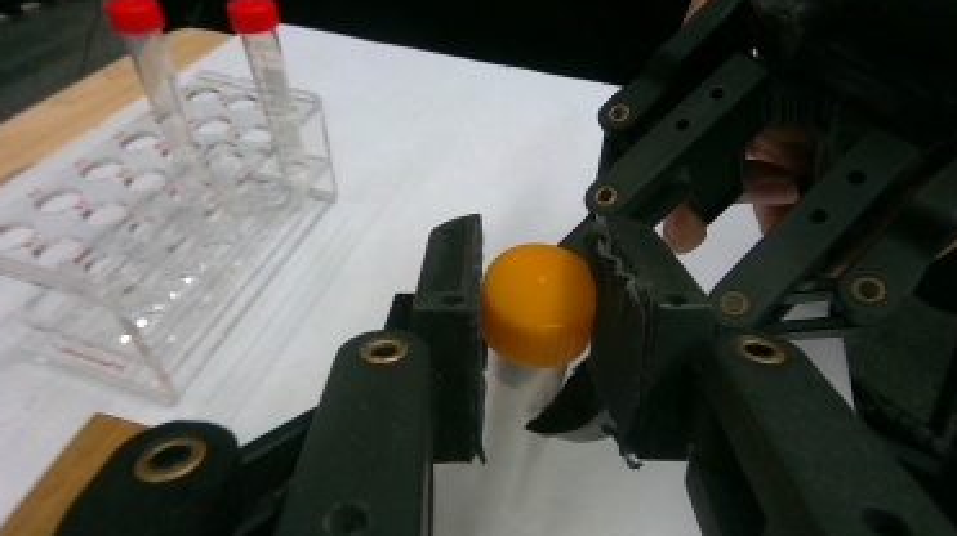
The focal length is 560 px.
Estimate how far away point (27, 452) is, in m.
0.230
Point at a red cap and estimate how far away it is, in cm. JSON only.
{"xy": [132, 9], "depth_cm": 24.6}
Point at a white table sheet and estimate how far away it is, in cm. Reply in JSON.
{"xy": [463, 135], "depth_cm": 41.1}
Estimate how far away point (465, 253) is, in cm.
8.6
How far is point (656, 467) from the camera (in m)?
0.236
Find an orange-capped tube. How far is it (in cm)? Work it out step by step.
Pixel: (540, 284)
Edges: (539, 246), (539, 367)
Span in pixels = 367 - 246 = 121 px
True span ≈ 1.9 cm
Distance from the camera = focal length × true span / span in pixels = 560 × 1.9 / 121 = 8.8 cm
